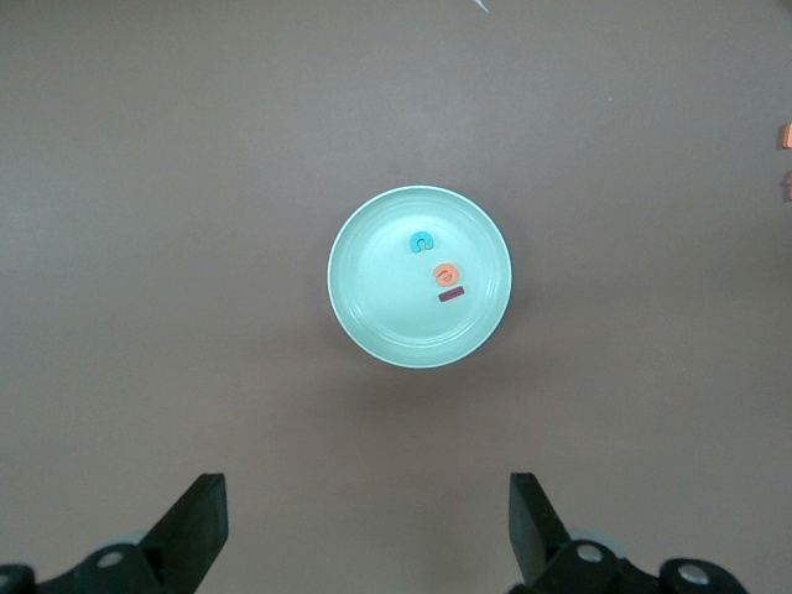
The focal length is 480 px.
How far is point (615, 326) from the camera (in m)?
0.541
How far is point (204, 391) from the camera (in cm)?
57.8
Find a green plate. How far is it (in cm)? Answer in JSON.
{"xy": [416, 318], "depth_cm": 54.2}
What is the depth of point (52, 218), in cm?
54.8
